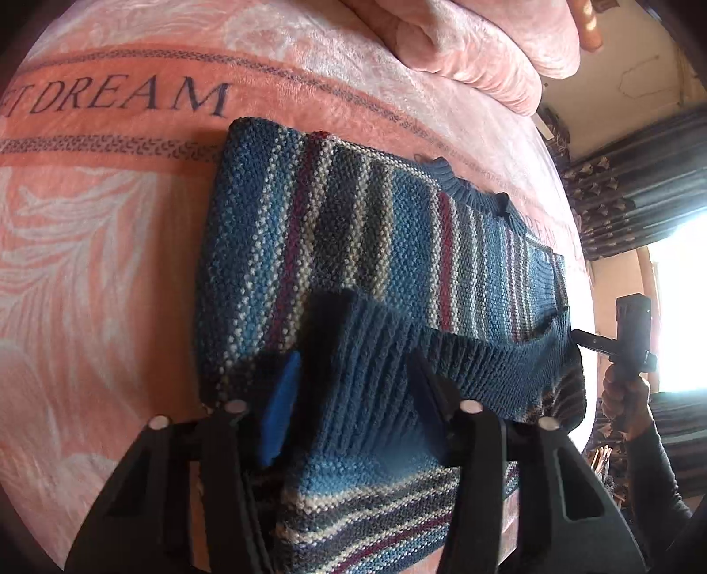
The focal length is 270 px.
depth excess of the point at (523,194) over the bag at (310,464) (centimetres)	not in frame
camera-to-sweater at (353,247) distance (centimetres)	15.0
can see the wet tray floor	no
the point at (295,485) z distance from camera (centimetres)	9.7
